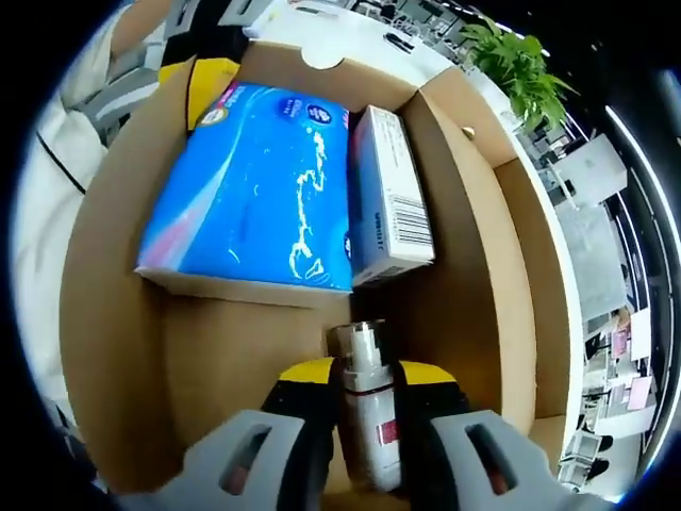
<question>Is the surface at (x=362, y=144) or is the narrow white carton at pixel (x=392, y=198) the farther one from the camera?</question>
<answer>the surface at (x=362, y=144)</answer>
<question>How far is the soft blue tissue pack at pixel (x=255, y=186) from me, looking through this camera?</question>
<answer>approx. 3.4 inches</answer>
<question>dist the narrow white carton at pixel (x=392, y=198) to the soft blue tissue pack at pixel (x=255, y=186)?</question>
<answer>approx. 2.6 inches</answer>
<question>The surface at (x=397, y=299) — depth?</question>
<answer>approx. 5.3 inches</answer>
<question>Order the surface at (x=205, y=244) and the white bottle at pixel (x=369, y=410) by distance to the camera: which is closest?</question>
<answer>the surface at (x=205, y=244)</answer>
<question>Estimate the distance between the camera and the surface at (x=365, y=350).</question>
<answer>approx. 4.5 inches</answer>
